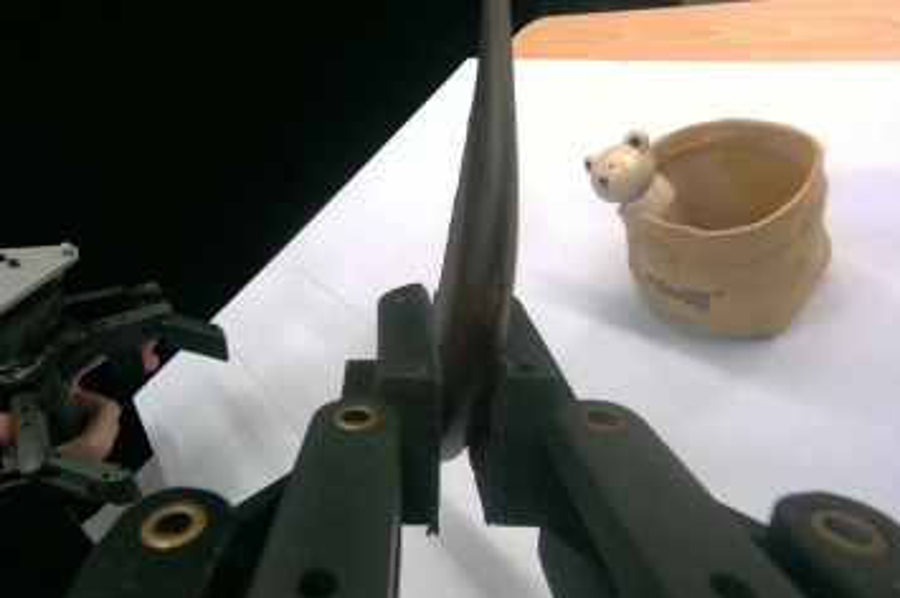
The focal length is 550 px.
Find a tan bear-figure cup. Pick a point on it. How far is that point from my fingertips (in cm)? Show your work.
Where the fingertips would meet: at (438, 335), depth: about 11.2 cm
Tan bear-figure cup: at (728, 257), depth: about 22.2 cm
Forward = object depth - fingertip depth = 22.2 - 11.2 = 11.0 cm
Right of the fingertips: about 12.6 cm
Down from the fingertips: about -2.5 cm
Straight-line distance = sqrt(forward^2 + right^2 + down^2) = sqrt(11.0^2 + 12.6^2 + (-2.5)^2) = 16.9 cm
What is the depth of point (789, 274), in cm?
23.0
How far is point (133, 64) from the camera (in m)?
0.968
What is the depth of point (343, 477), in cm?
6.1
